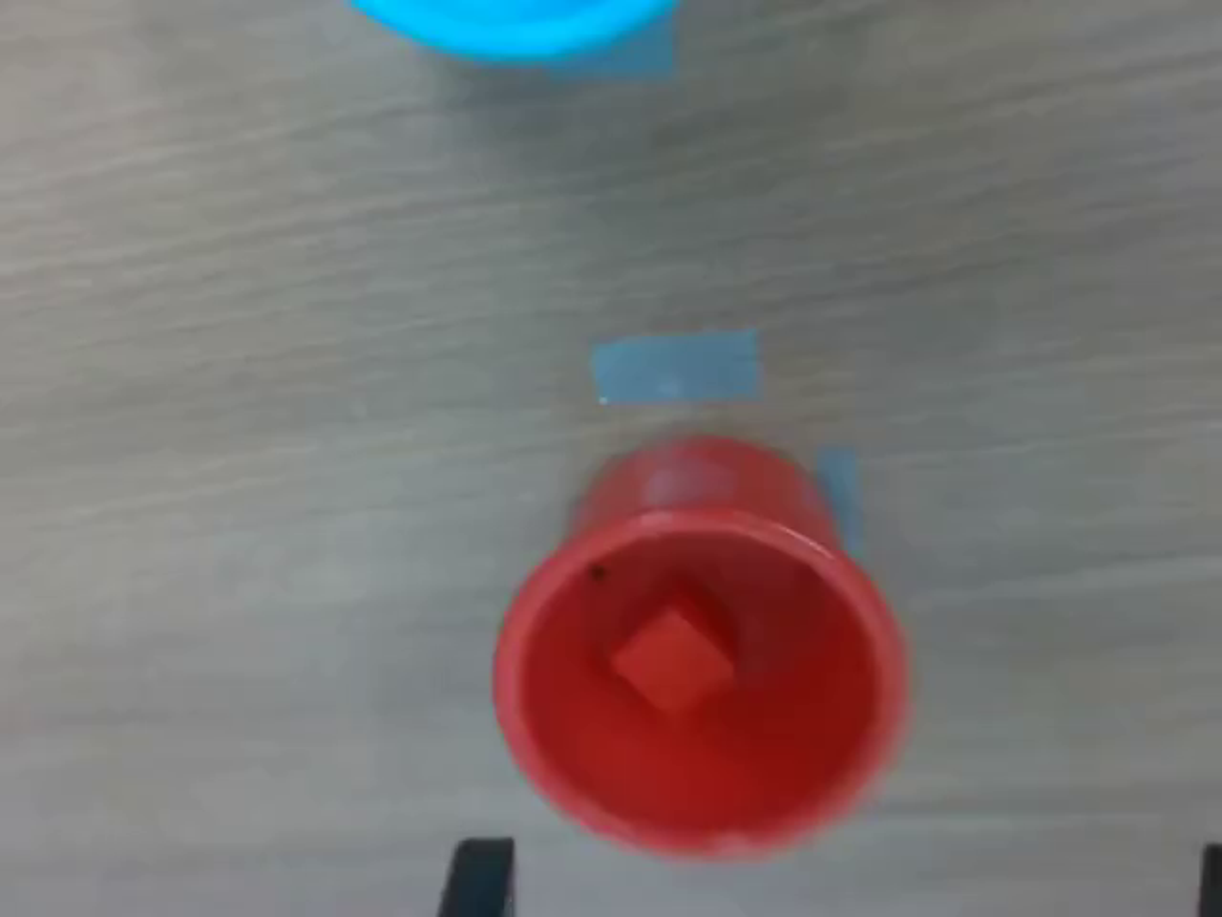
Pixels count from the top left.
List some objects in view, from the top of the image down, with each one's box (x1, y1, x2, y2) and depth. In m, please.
1. blue tape: [592, 331, 760, 405], 0.311 m
2. red cup: [495, 436, 905, 858], 0.312 m
3. blue tape: [815, 447, 865, 560], 0.321 m
4. red cube: [611, 590, 735, 716], 0.312 m

